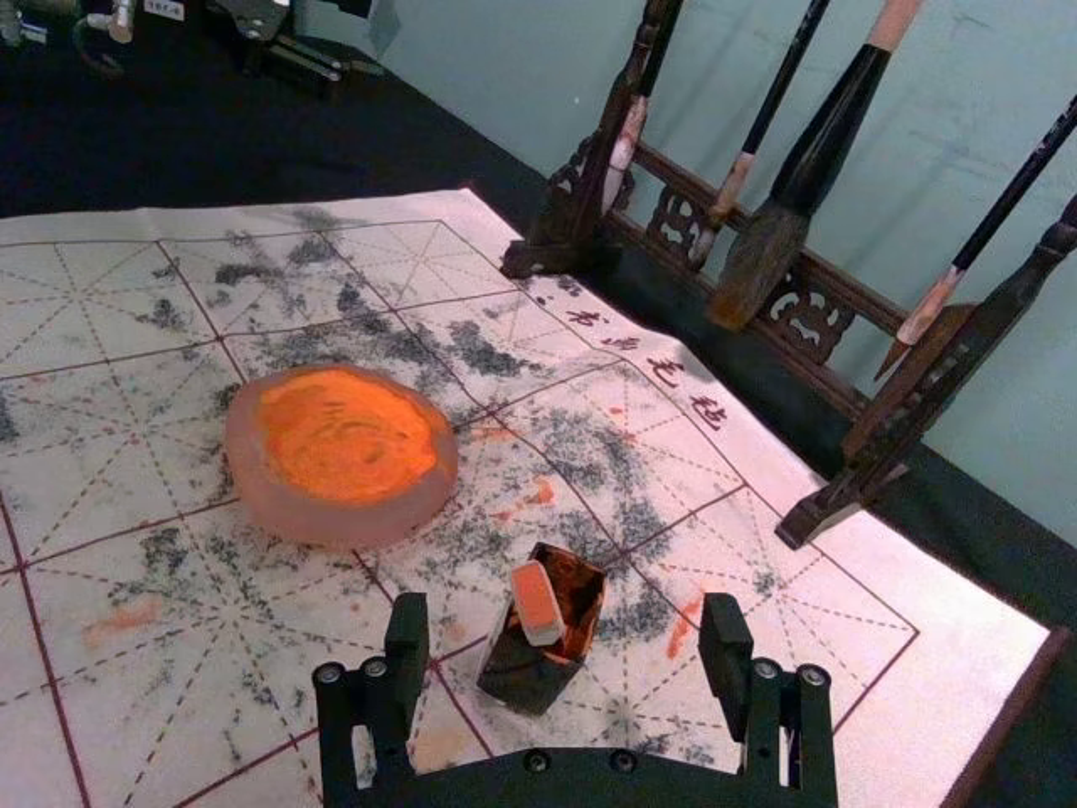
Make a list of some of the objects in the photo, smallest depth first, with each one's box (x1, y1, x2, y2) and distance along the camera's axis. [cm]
calligraphy practice sheet: [0, 190, 1047, 808]; 20.7 cm
orange ink dish: [225, 365, 458, 549]; 27.3 cm
calligraphy brush: [710, 0, 922, 330]; 32.0 cm
dark wooden brush stand: [501, 0, 1077, 549]; 34.4 cm
calligraphy brush: [688, 0, 830, 269]; 35.5 cm
calligraphy brush: [601, 0, 683, 214]; 40.4 cm

